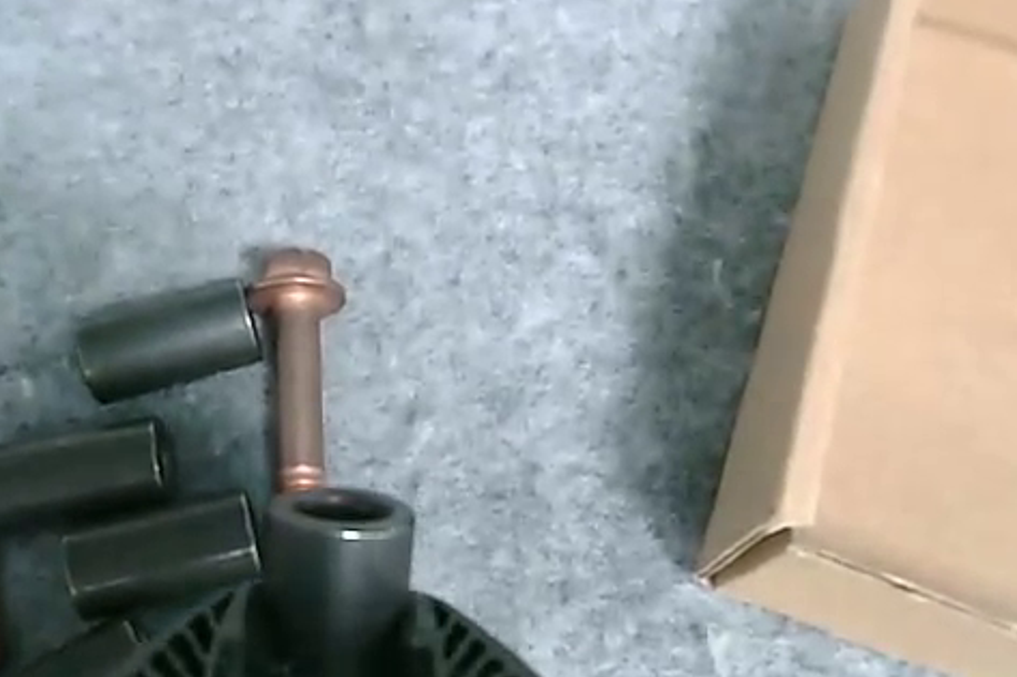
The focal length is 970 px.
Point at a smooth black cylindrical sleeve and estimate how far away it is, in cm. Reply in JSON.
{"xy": [145, 344], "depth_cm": 18.6}
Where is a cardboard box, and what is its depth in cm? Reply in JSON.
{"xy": [880, 516], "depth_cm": 18.6}
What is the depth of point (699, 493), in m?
0.187
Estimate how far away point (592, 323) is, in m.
0.200
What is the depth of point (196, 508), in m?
0.174
